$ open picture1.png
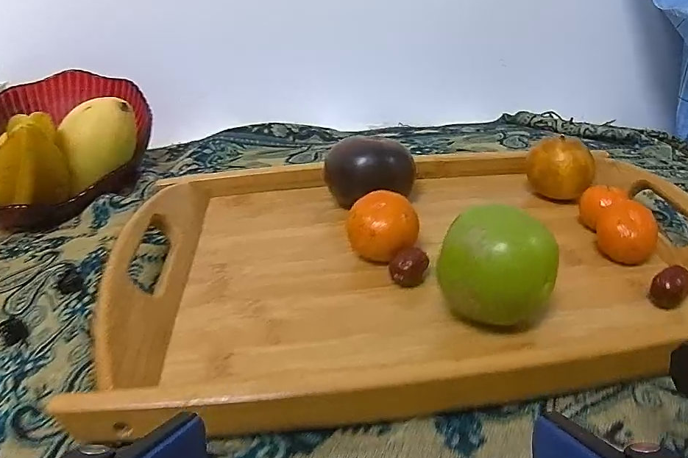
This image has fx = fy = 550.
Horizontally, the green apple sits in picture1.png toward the right.
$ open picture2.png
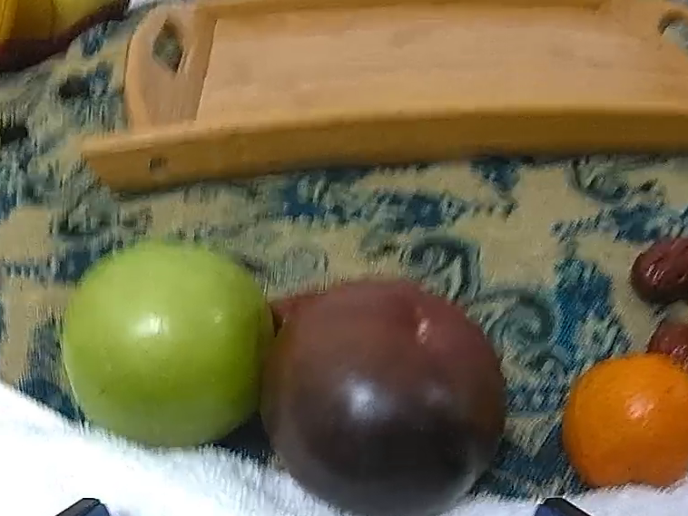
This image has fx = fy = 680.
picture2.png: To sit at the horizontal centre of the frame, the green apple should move right.
